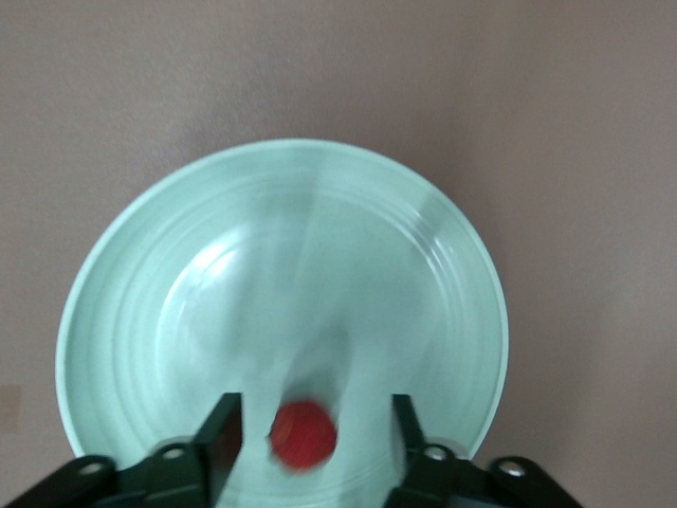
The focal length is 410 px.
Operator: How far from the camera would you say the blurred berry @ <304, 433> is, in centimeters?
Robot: 19.0 cm
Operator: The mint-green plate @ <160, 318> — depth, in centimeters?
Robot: 18.5 cm
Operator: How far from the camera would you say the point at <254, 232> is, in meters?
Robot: 0.189 m
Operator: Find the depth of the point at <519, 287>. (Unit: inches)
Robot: 8.8 in
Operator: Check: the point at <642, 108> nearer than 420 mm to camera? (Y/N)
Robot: Y
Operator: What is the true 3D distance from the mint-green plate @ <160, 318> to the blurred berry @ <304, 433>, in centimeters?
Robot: 8.5 cm
